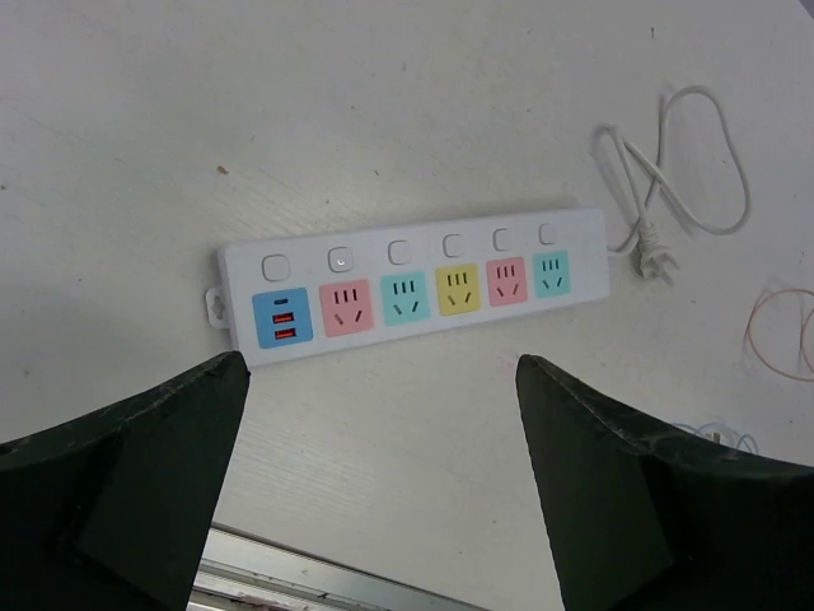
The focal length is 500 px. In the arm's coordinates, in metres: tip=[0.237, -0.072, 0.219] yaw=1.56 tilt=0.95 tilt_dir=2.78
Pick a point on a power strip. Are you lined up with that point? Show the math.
Power strip: at (307, 295)
Going straight down, the gripper lands at: (267, 333)
Offset right in the image ≈ 0.024 m
Offset up in the image ≈ 0.023 m
Image right, in the arm's axes = (cos(yaw), sin(yaw)) = (cos(1.56), sin(1.56)) = (0.011, 1.000)
Image up, in the arm's axes = (-sin(yaw), cos(yaw)) = (-1.000, 0.011)
Move = offset right × image right + offset up × image up = 0.024 × (0.011, 1.000) + 0.023 × (-1.000, 0.011) = (-0.023, 0.024) m
New position = tip + move = (0.237, -0.072) + (-0.023, 0.024) = (0.214, -0.048) m
Distance to move = √((-0.023)² + 0.024²) = 0.033 m
Lined up (within 0.02 m)? 0.033 ≥ 0.02, so no
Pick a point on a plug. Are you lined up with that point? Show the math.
Plug: at (654, 261)
Going straight down, the gripper lands at: (267, 333)
Offset right in the image ≈ 0.336 m
Offset up in the image ≈ 0.057 m
Image right, in the arm's axes = (cos(yaw), sin(yaw)) = (cos(1.56), sin(1.56)) = (0.011, 1.000)
Image up, in the arm's axes = (-sin(yaw), cos(yaw)) = (-1.000, 0.011)
Move = offset right × image right + offset up × image up = 0.336 × (0.011, 1.000) + 0.057 × (-1.000, 0.011) = (-0.053, 0.337) m
New position = tip + move = (0.237, -0.072) + (-0.053, 0.337) = (0.184, 0.265) m
Distance to move = √((-0.053)² + 0.337²) = 0.341 m
Lined up (within 0.02 m)? 0.341 ≥ 0.02, so no
